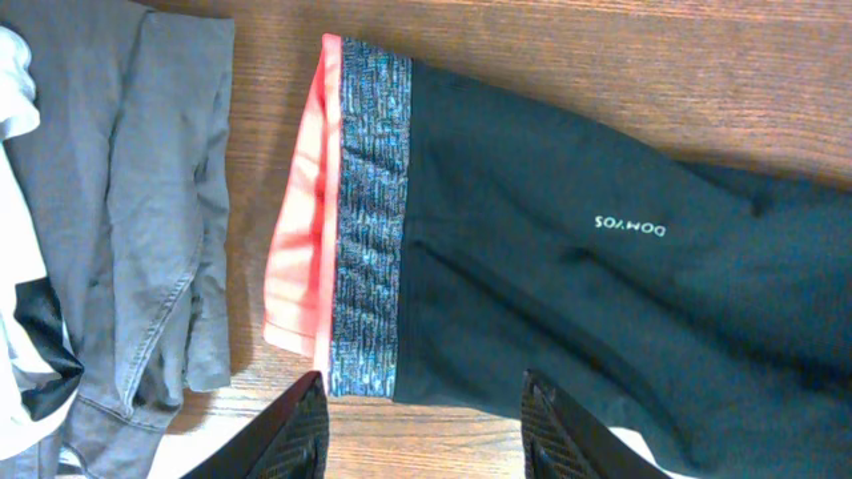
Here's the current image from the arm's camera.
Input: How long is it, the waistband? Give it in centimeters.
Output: 19.7
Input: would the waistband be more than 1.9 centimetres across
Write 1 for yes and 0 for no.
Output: 1
